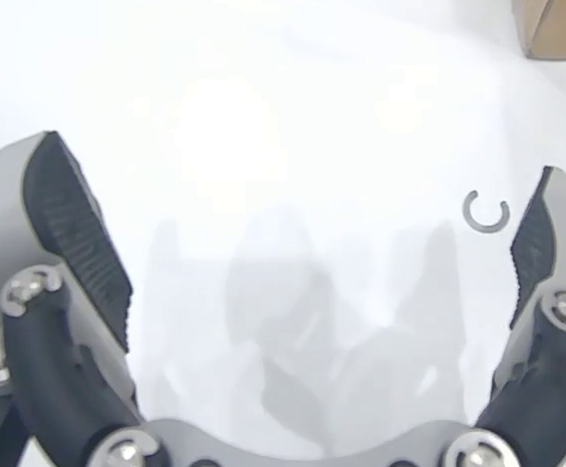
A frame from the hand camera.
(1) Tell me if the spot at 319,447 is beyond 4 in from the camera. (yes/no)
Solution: yes
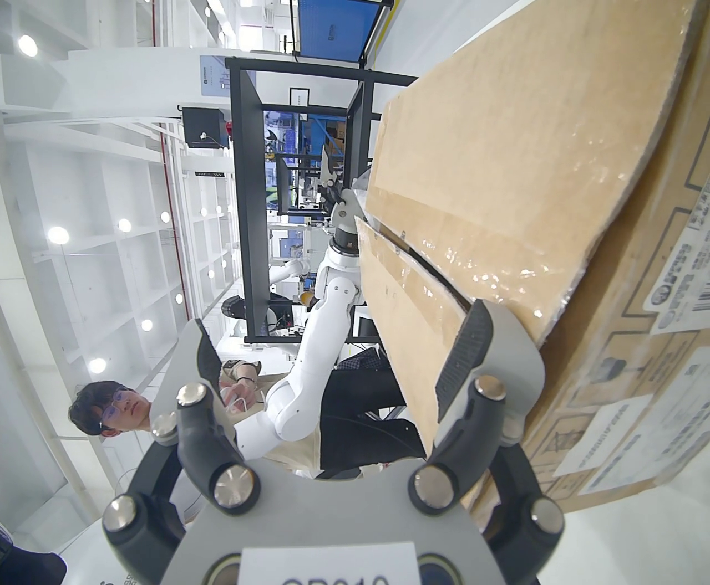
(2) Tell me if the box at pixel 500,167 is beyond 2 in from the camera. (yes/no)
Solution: yes
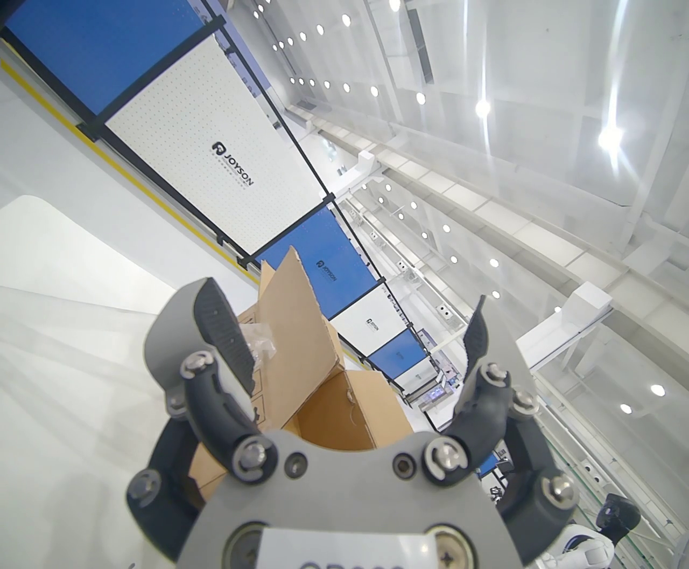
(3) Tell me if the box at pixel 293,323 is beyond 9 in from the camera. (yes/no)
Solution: yes
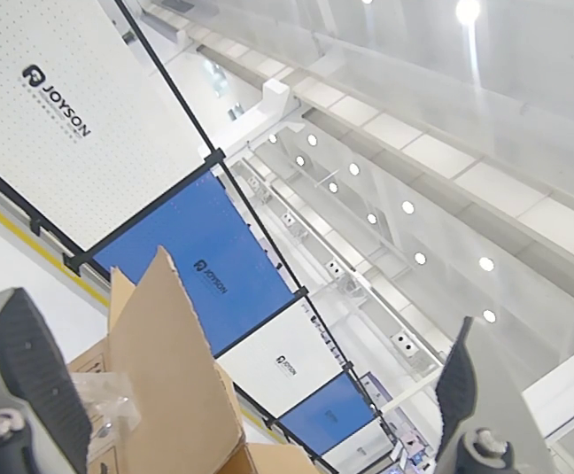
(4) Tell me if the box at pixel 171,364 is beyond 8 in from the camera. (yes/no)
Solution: yes
